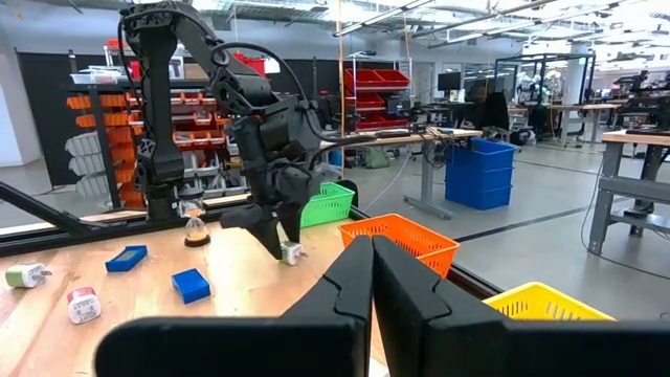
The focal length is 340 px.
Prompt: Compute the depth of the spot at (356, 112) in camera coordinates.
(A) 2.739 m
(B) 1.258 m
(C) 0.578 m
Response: (A)

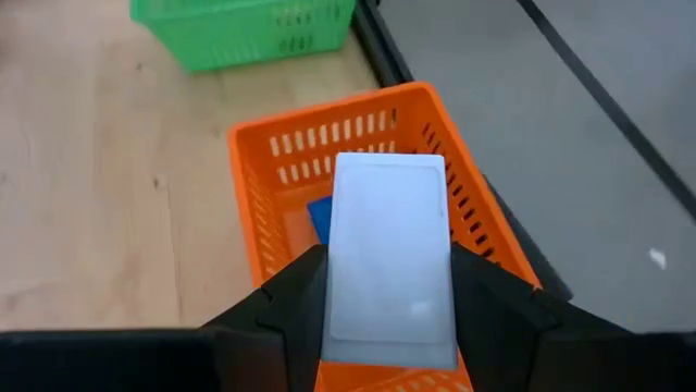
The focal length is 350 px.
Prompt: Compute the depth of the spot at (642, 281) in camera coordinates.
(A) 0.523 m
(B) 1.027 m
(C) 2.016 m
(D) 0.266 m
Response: (B)

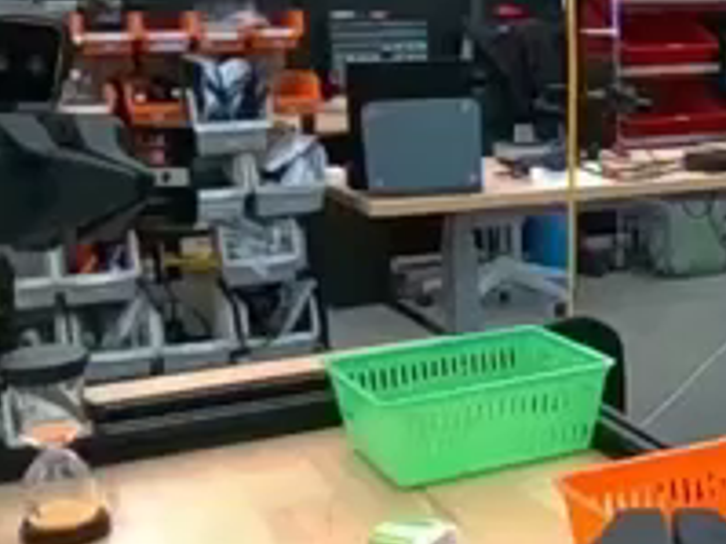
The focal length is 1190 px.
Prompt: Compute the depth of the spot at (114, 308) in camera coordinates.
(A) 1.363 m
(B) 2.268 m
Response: (B)

